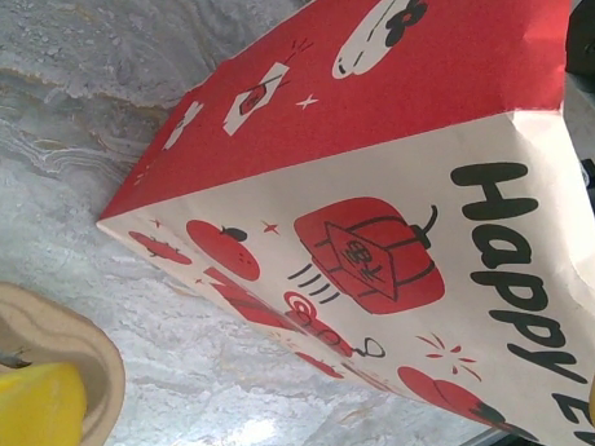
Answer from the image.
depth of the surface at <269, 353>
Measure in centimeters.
Looks like 36.5 centimeters.

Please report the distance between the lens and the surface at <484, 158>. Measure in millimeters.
106 millimeters.

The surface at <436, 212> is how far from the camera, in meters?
It's roughly 0.128 meters from the lens.

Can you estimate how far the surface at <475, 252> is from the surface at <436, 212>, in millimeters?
Somewhere around 15 millimeters.

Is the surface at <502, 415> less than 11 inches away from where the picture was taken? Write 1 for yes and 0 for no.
1

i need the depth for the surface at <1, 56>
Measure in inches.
Around 11.1 inches.

